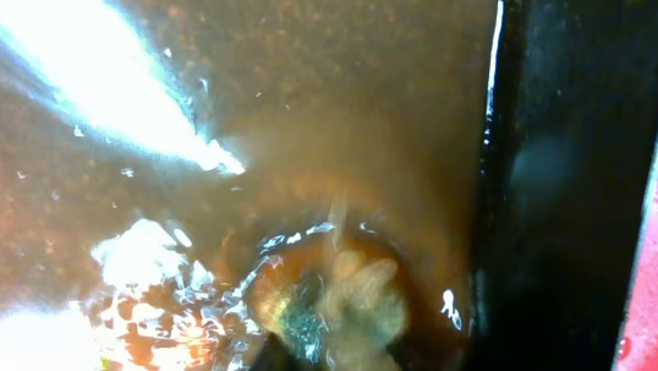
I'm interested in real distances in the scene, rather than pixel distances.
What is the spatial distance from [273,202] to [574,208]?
6.3 centimetres

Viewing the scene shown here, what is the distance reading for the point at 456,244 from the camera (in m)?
0.098

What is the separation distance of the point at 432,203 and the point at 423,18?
0.143 ft

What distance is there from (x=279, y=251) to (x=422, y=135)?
0.146 feet

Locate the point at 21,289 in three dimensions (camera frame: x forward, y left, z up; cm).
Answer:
(9.6, 7.4, -2.5)

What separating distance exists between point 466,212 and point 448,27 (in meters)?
0.044

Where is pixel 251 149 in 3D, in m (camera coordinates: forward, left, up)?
(0.094, 0.018, 0.008)

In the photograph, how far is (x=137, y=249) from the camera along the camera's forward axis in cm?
9.6

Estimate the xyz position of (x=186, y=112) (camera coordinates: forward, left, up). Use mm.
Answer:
(92, 33, 17)

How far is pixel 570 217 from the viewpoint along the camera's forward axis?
64 millimetres

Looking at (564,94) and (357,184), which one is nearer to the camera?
(564,94)

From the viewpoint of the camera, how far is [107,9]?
87 mm

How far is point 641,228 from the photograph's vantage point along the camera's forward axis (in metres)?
0.053

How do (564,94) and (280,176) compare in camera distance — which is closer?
(564,94)

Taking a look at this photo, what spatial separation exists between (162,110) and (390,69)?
0.176 ft

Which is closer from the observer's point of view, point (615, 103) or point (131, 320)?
point (615, 103)

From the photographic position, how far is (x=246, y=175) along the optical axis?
0.313 feet

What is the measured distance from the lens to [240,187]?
96 millimetres

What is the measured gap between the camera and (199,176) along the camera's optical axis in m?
0.095

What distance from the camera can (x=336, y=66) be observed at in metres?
0.092

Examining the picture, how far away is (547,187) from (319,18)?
2.34 inches
